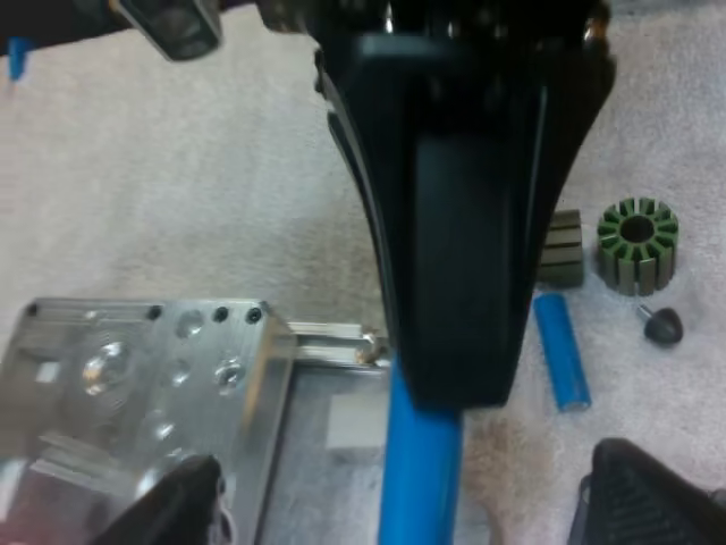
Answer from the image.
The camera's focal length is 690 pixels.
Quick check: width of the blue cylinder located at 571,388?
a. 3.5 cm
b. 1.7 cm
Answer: b. 1.7 cm
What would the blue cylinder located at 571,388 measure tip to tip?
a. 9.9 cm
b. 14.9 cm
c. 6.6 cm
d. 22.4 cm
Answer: c. 6.6 cm
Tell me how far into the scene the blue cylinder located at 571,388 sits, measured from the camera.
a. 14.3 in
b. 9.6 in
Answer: a. 14.3 in
